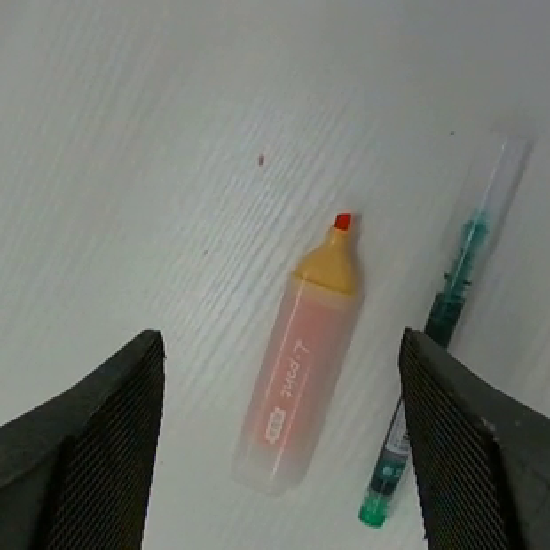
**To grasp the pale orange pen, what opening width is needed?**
approximately 2.6 centimeters

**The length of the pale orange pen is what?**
approximately 10.5 centimeters

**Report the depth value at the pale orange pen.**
approximately 24.1 centimeters

